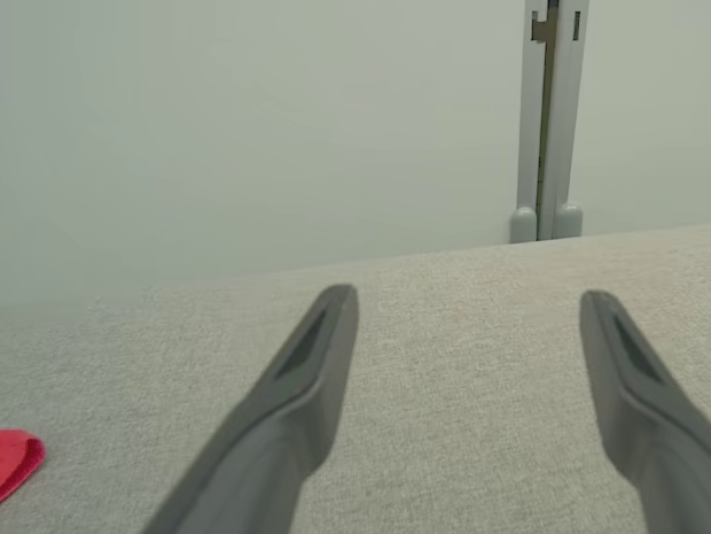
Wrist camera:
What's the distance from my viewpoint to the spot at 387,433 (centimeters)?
I'd estimate 24.6 cm.
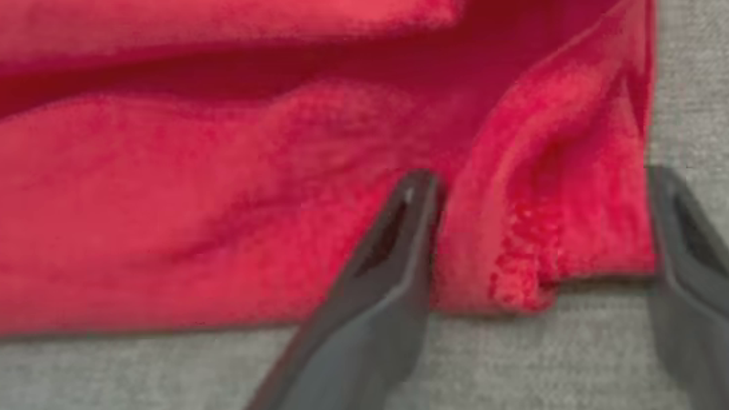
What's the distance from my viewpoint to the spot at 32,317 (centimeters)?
I'd estimate 11.4 cm.
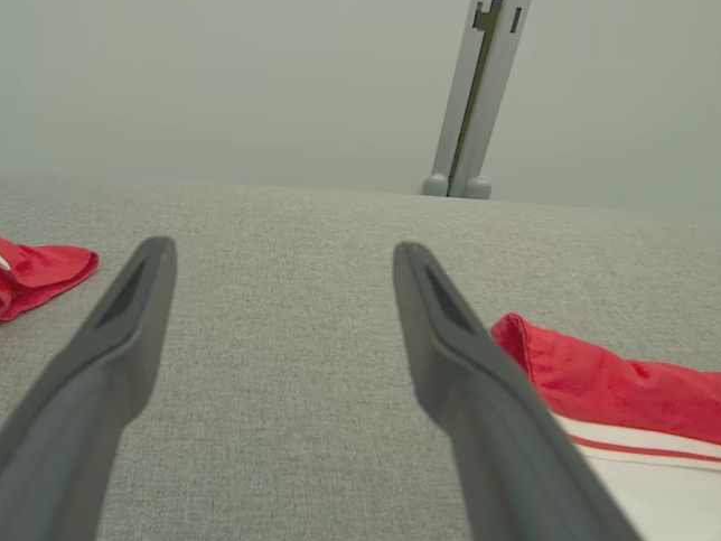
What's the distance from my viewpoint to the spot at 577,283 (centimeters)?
I'd estimate 40.5 cm.
